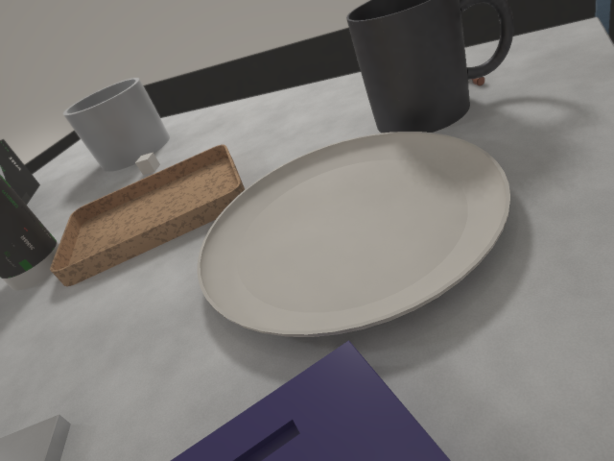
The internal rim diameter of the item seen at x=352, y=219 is 20.3 cm.
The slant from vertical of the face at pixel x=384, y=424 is 90°.
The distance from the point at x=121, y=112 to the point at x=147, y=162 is 7.8 cm.
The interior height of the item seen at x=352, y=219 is 1.2 cm.
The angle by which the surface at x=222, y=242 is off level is 21°.
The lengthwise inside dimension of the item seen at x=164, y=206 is 17.0 cm.
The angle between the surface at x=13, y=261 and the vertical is 0°.
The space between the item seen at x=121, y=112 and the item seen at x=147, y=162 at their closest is 3.8 cm.
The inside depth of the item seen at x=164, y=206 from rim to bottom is 1.5 cm.
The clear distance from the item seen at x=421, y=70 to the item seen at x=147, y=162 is 26.7 cm.
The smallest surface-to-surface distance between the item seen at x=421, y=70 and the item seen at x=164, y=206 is 13.3 cm.
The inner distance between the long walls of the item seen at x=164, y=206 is 11.7 cm.
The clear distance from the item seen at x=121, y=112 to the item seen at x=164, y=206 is 11.3 cm.
